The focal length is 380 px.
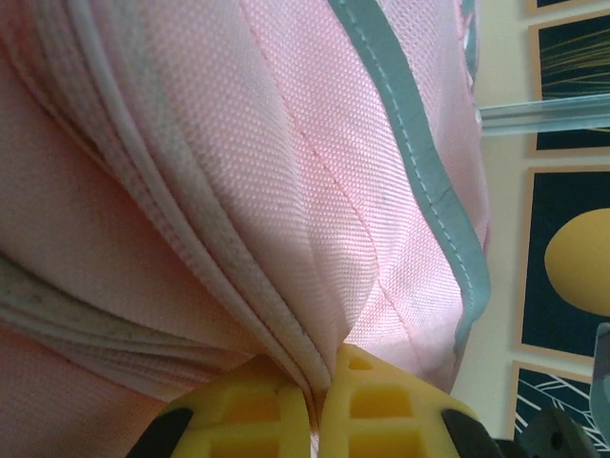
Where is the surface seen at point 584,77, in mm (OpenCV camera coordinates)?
(438, -239, 581)

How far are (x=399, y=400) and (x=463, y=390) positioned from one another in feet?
2.407

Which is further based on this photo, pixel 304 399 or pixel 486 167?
pixel 486 167

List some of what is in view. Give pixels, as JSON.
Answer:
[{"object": "grey reflective strip", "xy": [410, 134]}]

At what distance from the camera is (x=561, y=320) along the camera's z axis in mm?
635

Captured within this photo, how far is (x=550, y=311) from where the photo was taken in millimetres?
646

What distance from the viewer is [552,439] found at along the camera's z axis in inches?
5.96

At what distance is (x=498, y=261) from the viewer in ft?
2.285

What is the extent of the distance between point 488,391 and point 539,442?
0.603 m

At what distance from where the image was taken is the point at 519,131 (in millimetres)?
707

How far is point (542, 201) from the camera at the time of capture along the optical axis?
0.676 m

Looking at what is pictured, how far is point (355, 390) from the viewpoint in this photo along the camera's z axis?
0.071m

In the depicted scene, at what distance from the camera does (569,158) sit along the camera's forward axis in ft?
2.178

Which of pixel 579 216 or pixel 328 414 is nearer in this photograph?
pixel 328 414

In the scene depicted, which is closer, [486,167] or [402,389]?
[402,389]

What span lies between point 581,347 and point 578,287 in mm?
98

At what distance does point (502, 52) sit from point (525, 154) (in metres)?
0.235

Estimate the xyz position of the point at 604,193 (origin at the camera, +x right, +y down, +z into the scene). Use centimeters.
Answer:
(50.9, -6.4, 63.0)
